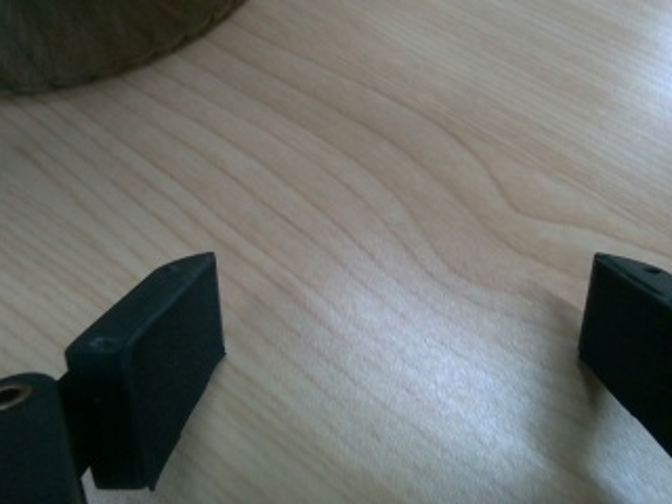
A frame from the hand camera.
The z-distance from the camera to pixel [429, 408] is 9.6 cm.
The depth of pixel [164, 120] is 13.7 cm.
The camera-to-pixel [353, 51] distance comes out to 14.6 cm.
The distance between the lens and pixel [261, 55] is 14.7 cm.
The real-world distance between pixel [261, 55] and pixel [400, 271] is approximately 8.7 cm.
